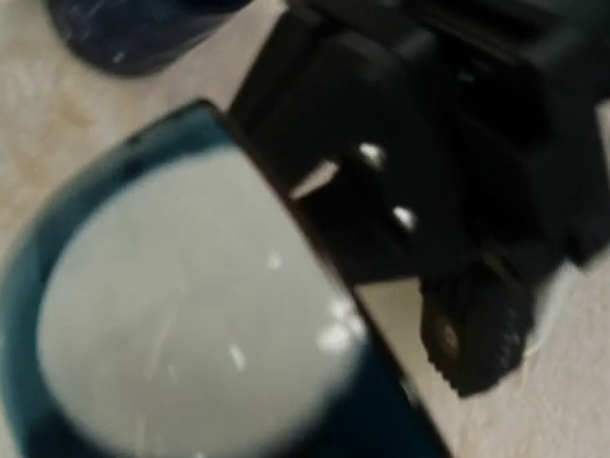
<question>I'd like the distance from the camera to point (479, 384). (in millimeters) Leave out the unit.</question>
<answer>221</answer>
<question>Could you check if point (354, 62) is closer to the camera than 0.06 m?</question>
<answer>no</answer>
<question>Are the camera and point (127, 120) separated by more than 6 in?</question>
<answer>yes</answer>
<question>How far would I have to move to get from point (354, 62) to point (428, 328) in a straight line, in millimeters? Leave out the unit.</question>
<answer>129</answer>
